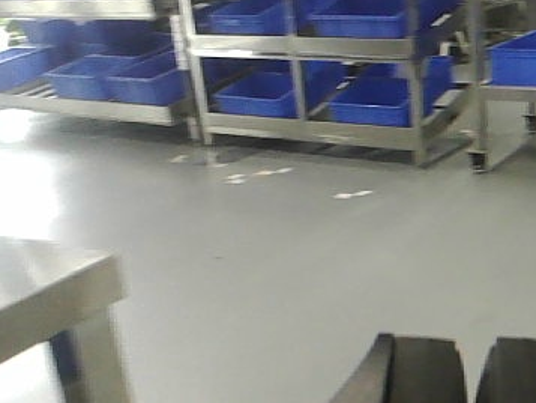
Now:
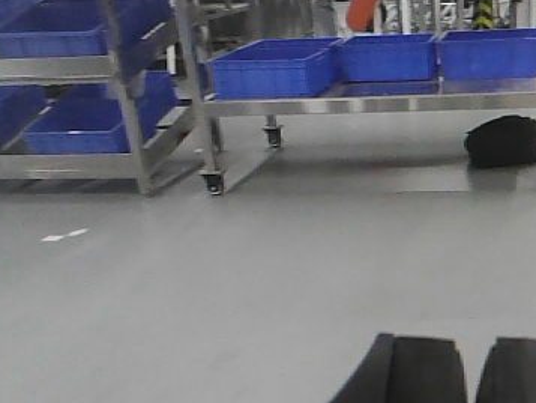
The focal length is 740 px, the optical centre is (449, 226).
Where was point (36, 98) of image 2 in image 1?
[337, 74]
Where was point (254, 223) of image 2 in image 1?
[510, 202]
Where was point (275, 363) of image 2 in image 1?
[520, 329]
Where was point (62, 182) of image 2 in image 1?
[350, 149]
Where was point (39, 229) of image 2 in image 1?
[332, 187]
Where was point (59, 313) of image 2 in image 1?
[343, 258]
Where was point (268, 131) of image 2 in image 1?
[528, 117]
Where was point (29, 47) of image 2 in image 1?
[340, 29]
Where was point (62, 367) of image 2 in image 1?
[343, 303]
